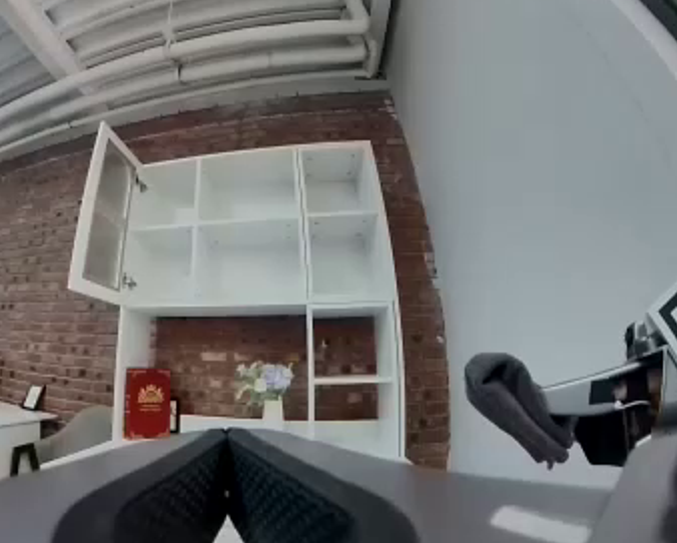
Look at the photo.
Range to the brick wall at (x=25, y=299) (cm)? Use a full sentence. The camera sees the brick wall at (x=25, y=299) at a depth of 109.6 cm.
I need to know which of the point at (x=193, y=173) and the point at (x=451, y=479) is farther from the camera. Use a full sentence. Given the point at (x=193, y=173) and the point at (x=451, y=479), the farther one from the lens is the point at (x=193, y=173).
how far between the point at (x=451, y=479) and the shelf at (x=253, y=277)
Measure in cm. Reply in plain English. Straight-line distance, the point at (x=451, y=479) to the shelf at (x=253, y=277): 125.4 cm.
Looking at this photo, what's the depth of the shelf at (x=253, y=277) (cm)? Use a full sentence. The depth of the shelf at (x=253, y=277) is 126.5 cm.
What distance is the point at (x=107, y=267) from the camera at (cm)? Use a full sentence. From the viewpoint of this photo, the point at (x=107, y=267) is 82.2 cm away.
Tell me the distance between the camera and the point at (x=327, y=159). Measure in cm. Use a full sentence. In camera coordinates, the point at (x=327, y=159) has a depth of 129.7 cm.
